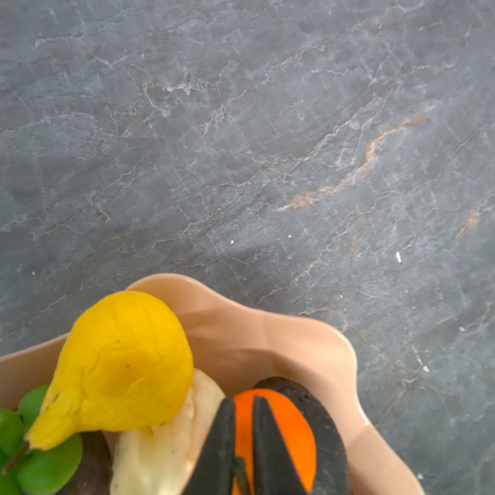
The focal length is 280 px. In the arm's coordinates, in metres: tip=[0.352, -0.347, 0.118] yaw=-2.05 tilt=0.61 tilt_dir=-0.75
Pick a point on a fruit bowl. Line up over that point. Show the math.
Fruit bowl: at (249, 344)
Spot straight below the gripper: (218, 355)
Error right in the picture ~ 0.019 m
Error up in the picture ~ 0.007 m
Picture right, in the arm's axes = (cos(yaw), sin(yaw)) = (cos(-2.05), sin(-2.05)) = (-0.461, -0.887)
Picture up, in the arm's axes = (-sin(yaw), cos(yaw)) = (0.887, -0.461)
Move = error right * picture right + error up * picture up = 0.019 * (-0.461, -0.887) + 0.007 * (0.887, -0.461) = (-0.003, -0.020) m
Goal = tip + move = (0.352, -0.347) + (-0.003, -0.020) = (0.349, -0.367) m
Distance to move = sqrt((-0.003)**2 + (-0.020)**2) = 0.02022 m
Lined up already (within 0.02 m)? 0.02022 >= 0.02, so no
